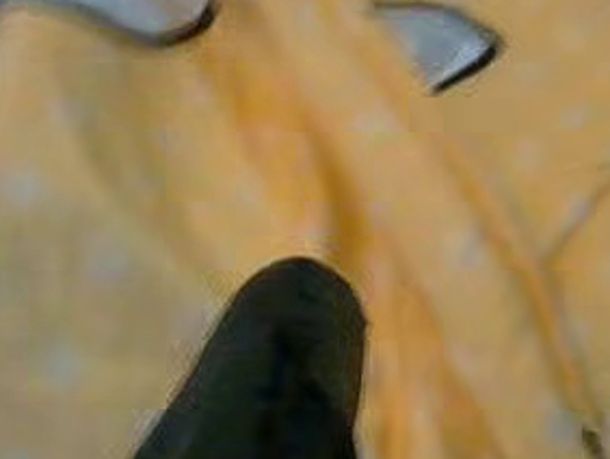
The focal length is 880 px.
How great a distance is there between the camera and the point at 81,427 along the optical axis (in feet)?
0.70

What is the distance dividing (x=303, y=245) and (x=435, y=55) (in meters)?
0.10

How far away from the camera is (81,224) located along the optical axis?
0.23 meters

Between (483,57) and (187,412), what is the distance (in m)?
0.25

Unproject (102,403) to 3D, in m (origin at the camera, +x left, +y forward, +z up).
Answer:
(0.046, 0.216, -0.041)

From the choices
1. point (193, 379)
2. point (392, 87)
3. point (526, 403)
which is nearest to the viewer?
point (193, 379)

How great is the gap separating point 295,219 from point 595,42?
0.13 metres

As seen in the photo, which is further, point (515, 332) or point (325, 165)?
point (325, 165)

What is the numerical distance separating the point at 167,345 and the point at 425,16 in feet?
0.53

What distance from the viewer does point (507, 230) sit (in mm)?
216

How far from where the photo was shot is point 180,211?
242mm

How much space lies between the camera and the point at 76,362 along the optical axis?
216 mm

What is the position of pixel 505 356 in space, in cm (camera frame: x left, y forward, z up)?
(-4.6, 20.0, -2.9)

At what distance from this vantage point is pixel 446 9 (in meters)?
0.32

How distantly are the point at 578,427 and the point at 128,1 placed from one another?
19.4 centimetres

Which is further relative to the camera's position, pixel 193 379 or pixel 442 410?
pixel 442 410

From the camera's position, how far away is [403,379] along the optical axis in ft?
0.72

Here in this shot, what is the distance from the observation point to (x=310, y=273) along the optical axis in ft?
0.34

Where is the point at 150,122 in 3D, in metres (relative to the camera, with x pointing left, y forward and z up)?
(0.043, 0.259, 0.030)

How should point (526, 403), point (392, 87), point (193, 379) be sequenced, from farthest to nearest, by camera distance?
1. point (392, 87)
2. point (526, 403)
3. point (193, 379)

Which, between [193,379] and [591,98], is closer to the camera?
[193,379]

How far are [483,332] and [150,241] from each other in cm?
8.8

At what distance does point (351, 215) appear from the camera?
9.38 inches
